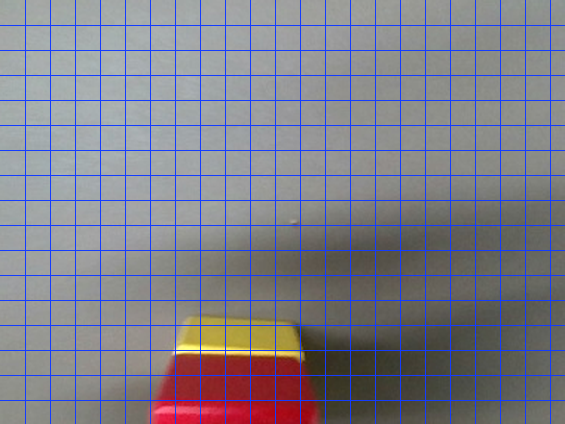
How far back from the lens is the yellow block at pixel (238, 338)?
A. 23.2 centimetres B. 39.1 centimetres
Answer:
A
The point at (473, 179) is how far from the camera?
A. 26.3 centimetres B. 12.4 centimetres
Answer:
A
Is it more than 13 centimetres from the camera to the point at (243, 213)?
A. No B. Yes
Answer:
B
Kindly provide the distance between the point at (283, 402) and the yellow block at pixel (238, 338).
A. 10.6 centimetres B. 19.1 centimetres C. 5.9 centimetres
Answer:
C
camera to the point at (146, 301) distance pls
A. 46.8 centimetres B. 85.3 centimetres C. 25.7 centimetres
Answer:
C
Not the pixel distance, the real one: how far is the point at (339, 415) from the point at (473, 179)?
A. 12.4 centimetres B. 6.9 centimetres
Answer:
A
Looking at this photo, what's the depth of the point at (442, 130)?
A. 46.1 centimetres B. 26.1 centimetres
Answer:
B
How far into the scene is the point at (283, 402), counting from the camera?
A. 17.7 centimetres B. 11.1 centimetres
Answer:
A
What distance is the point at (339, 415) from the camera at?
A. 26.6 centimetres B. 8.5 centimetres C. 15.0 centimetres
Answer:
A
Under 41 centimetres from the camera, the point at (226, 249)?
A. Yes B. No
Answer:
A
